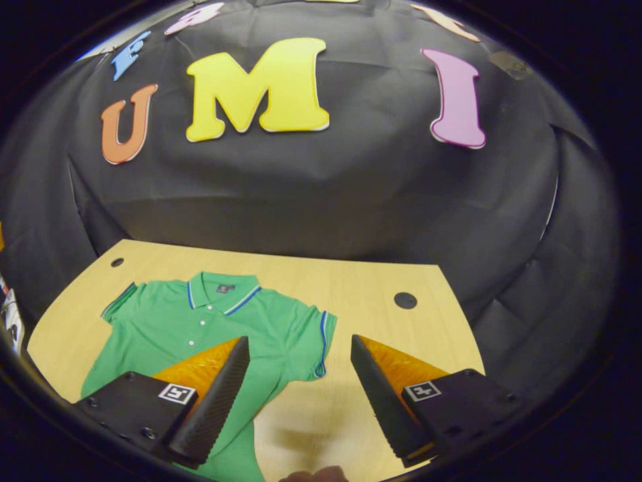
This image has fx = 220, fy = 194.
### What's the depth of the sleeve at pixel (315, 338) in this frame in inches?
Depth: 13.2 inches.

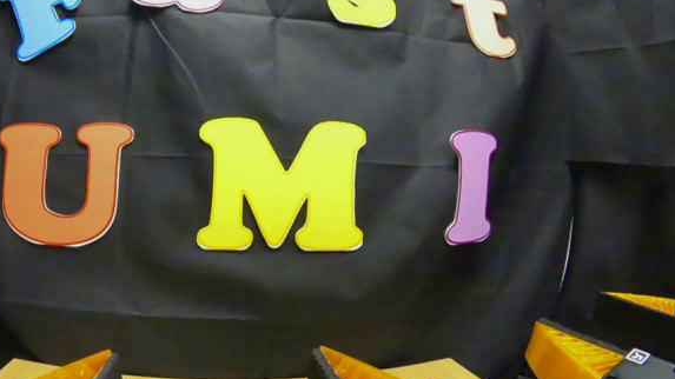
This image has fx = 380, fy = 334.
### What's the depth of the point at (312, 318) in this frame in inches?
Depth: 29.3 inches.

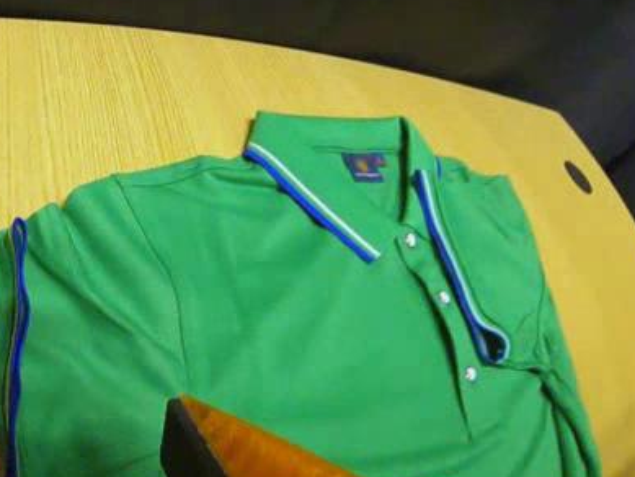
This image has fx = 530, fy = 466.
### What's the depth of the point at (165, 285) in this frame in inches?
Depth: 8.6 inches.

